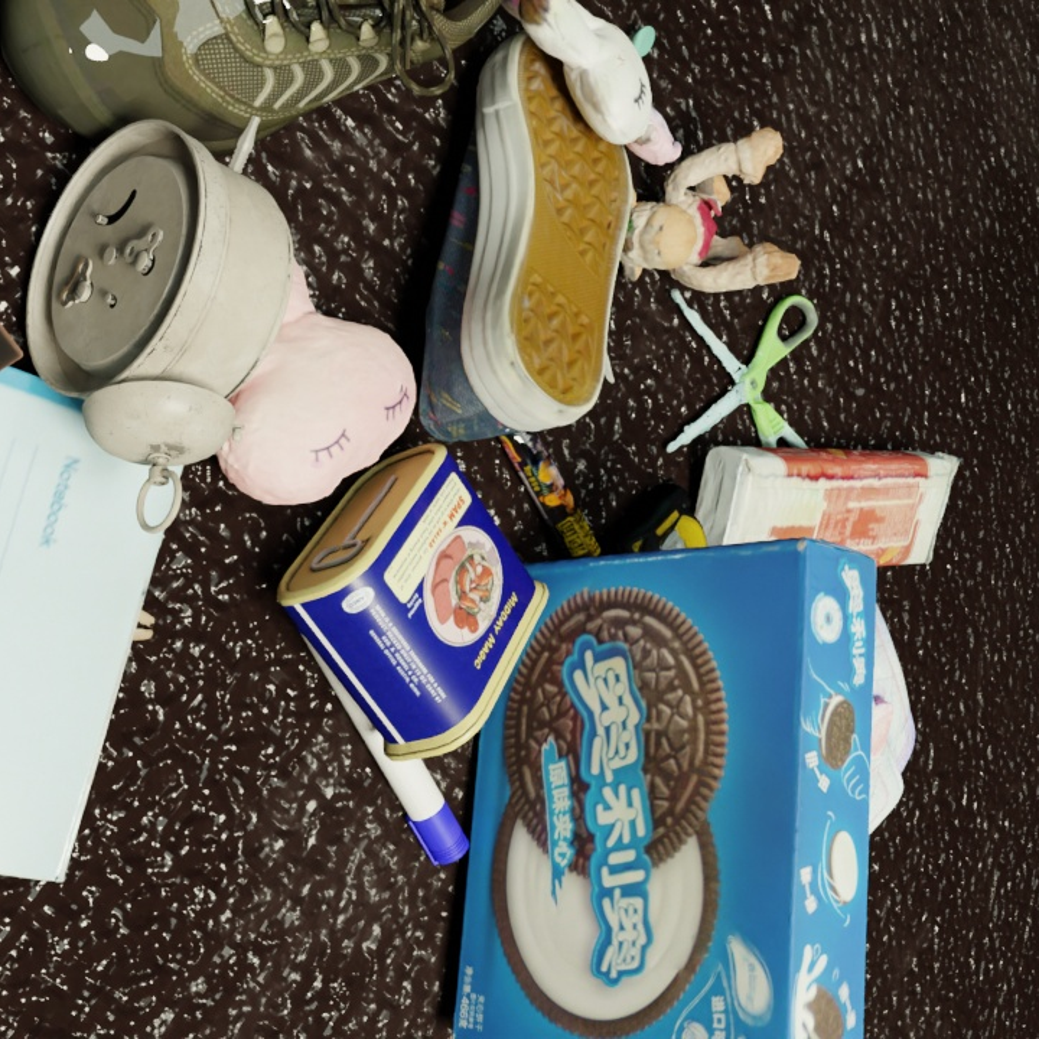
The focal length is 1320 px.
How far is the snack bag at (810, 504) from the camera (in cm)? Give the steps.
Edge pixels: (697, 497), (944, 511)
Real span across the view ≈ 15.6 cm
Span in pixels = √((944 - 697)² + (511 - 497)²) = 247 px
Depth = focal length · real span / span in pixels = 1320 · 15.6 / 247 = 83.4 cm
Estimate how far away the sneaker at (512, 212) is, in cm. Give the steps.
Edge pixels: (522, 33), (460, 441)
Real span across the view ≈ 19.8 cm
Span in pixels = √((522 - 460)² + (441 - 33)²) = 413 px
Depth = focal length · real span / span in pixels = 1320 · 19.8 / 413 = 63.3 cm
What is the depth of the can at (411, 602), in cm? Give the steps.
Edge pixels: (337, 504), (489, 716)
Real span across the view ≈ 11.7 cm
Span in pixels = √((489 - 337)² + (716 - 504)²) = 261 px
Depth = focal length · real span / span in pixels = 1320 · 11.7 / 261 = 59.2 cm
